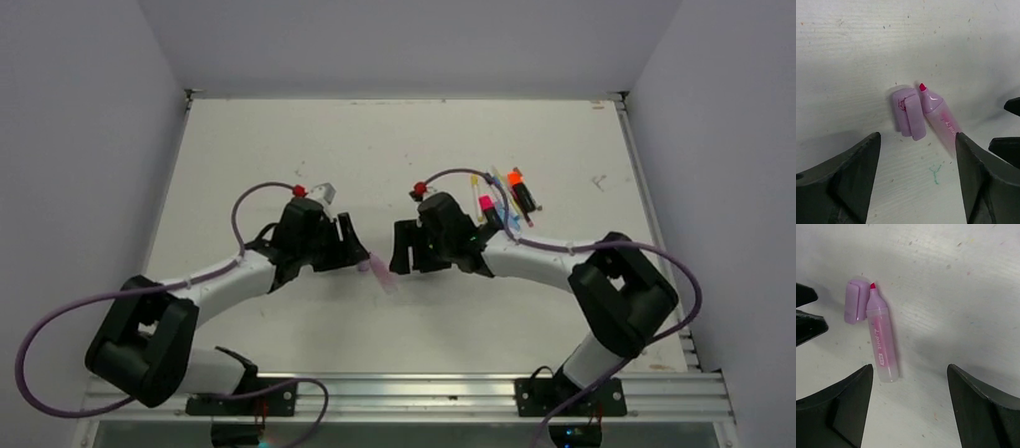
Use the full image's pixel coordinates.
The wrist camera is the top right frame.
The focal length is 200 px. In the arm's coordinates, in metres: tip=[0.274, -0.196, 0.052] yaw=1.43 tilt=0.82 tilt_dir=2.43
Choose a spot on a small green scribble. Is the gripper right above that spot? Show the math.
Small green scribble: at (935, 172)
Going straight down, the gripper lands at: (904, 125)
Gap right in the picture ≈ 0.041 m
Gap up in the picture ≈ -0.063 m
Picture right, in the arm's axes = (cos(yaw), sin(yaw)) = (cos(1.43), sin(1.43)) = (0.140, 0.990)
Picture up, in the arm's axes = (-sin(yaw), cos(yaw)) = (-0.990, 0.140)
Move = gap right × picture right + gap up × picture up = 0.041 × (0.140, 0.990) + (-0.063) × (-0.990, 0.140) = (0.068, 0.032) m
New position = tip + move = (0.274, -0.196) + (0.068, 0.032) = (0.342, -0.164) m
Distance to move = √(0.068² + 0.032²) = 0.075 m
Lined up (within 0.02 m)? 0.075 ≥ 0.02, so no
